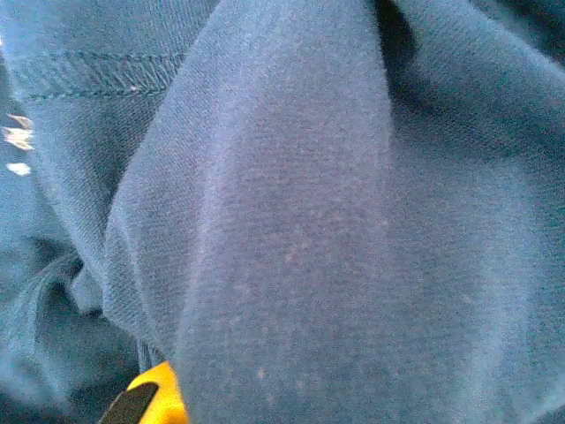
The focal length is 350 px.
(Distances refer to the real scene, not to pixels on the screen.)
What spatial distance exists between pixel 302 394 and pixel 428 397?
0.020 metres

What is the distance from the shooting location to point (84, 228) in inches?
3.96

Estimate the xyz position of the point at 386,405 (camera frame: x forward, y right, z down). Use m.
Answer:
(0.051, 0.016, 0.028)

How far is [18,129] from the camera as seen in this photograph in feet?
0.464

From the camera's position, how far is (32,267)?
0.142 meters

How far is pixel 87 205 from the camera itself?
100mm

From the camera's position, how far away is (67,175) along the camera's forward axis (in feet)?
0.326

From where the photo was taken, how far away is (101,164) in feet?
0.331

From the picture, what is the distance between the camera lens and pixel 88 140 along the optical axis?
0.327 ft

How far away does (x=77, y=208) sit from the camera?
0.100 meters

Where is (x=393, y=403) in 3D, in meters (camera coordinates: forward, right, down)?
(0.051, 0.017, 0.028)

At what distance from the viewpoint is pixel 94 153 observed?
3.94 inches

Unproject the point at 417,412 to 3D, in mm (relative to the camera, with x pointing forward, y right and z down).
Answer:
(53, 22, 31)
